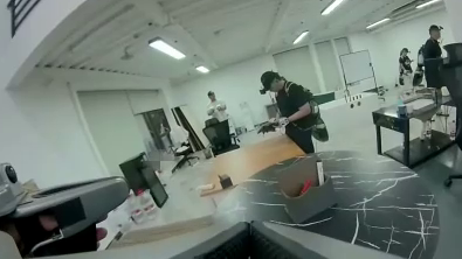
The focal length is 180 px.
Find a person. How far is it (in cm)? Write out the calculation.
Position in the image: (291, 111)
Opposite edges: (280, 117), (314, 97)
Size in the image = sqrt((314 - 280)^2 + (117 - 97)^2) = 39 px
Actual size ≈ 47.7 cm
Depth = focal length * actual size / size in the image = 180 * 47.7 / 39 = 220.2 cm
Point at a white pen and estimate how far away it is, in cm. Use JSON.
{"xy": [321, 172], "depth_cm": 56.3}
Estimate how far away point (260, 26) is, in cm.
389.6
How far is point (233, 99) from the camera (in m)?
6.04
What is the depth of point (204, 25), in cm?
294.9
